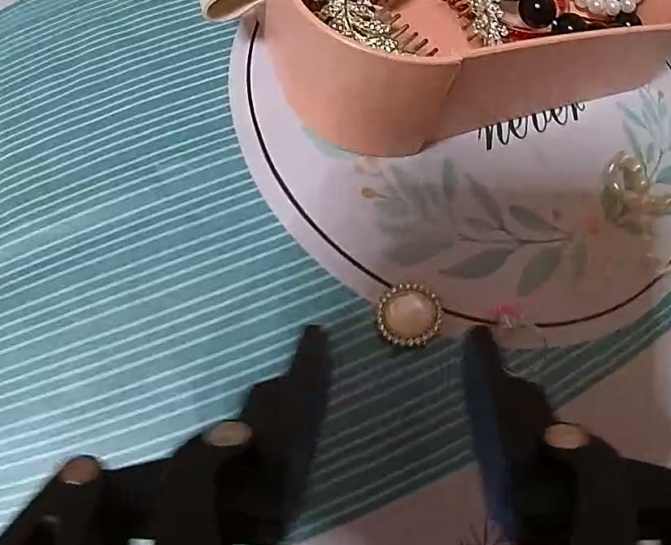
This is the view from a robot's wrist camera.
In this picture, how far from the camera is pixel 316,538?
(1) 12.5 cm (2) 22.9 cm
Answer: (1) 12.5 cm
Work out how far pixel 360,32 is from the camera's viewpoint.
(1) 5.0 cm (2) 14.7 cm (3) 8.6 cm
Answer: (2) 14.7 cm
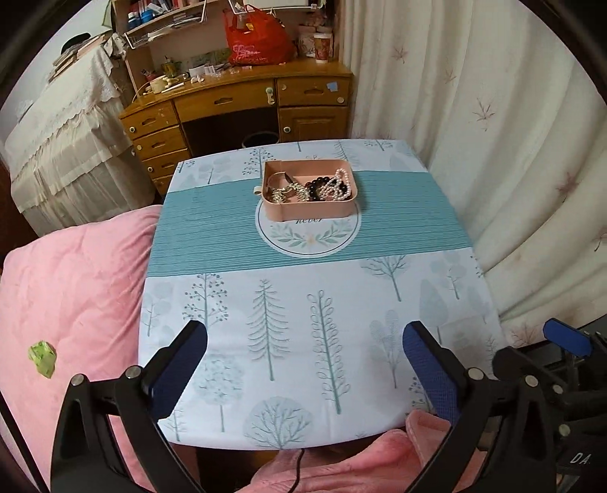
In this picture, how far from the camera is pixel 168,233?
(1) 139.3 cm (2) 24.0 cm (3) 77.5 cm (4) 43.1 cm
Answer: (4) 43.1 cm
Work out how far pixel 134,325 is from the camera's viewpoint.
(1) 67.0 cm (2) 47.8 cm
Answer: (2) 47.8 cm
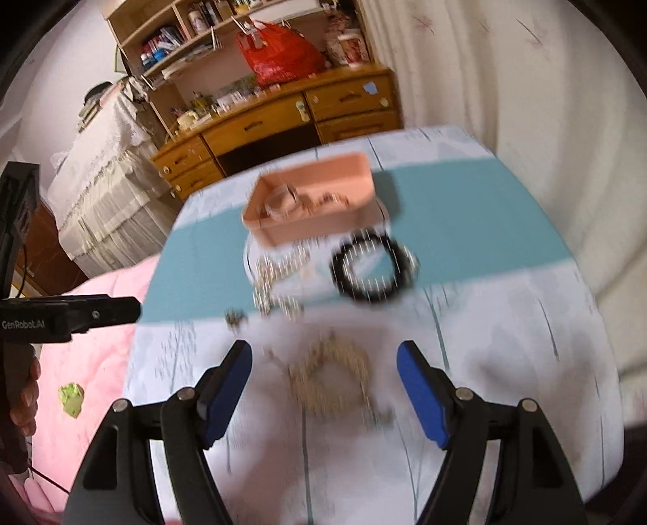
In this picture, how far from the camera is pixel 241,321?
(1) 56.3 cm (2) 231.6 cm (3) 27.7 cm (4) 114.2 cm
Answer: (3) 27.7 cm
Work out how far pixel 133,318 is from the camera's viewpoint.
(1) 6.1 cm (2) 13.1 cm
Answer: (2) 13.1 cm
